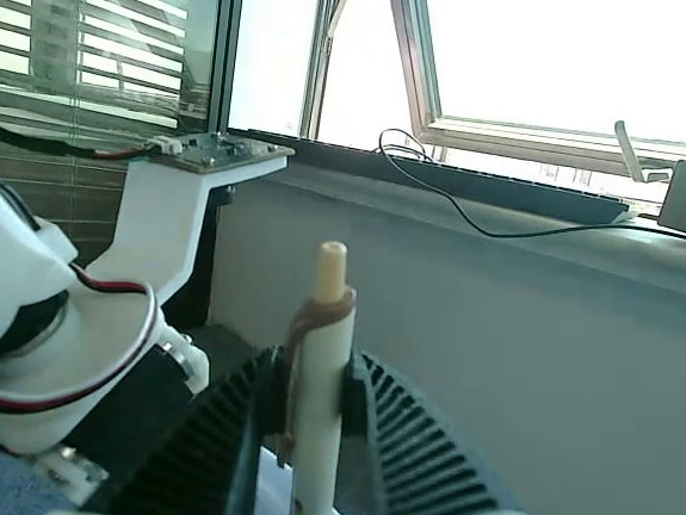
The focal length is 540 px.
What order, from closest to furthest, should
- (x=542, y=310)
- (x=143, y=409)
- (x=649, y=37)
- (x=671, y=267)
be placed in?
1. (x=143, y=409)
2. (x=671, y=267)
3. (x=542, y=310)
4. (x=649, y=37)

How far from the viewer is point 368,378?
0.11 meters

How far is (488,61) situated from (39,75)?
63.6cm

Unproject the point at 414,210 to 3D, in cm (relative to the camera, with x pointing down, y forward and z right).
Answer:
(-4.4, 50.3, 6.7)

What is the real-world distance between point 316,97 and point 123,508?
78.8 cm

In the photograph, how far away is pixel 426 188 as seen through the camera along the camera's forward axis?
1.596ft

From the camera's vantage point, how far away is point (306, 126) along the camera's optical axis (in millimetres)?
825

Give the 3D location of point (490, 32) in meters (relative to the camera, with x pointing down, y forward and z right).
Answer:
(-0.351, 0.843, 0.231)

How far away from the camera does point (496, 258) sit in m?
0.48

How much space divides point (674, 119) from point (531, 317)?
44.1 cm

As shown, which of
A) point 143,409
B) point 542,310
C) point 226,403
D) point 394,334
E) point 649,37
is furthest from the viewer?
point 649,37

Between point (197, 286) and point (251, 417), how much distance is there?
0.71 m

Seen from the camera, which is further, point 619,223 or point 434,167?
point 434,167

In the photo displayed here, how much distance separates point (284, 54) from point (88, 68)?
0.857 feet

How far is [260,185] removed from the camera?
692 millimetres

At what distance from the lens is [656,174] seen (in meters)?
0.74

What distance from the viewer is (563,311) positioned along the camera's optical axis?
1.472ft

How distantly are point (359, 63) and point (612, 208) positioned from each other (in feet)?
1.84

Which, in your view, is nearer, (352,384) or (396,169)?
(352,384)

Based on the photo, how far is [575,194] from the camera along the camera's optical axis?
1.336 feet

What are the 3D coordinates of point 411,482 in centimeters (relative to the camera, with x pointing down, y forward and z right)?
(3.6, 8.6, 1.1)

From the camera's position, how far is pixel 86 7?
2.084ft

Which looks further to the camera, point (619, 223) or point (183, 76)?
point (183, 76)
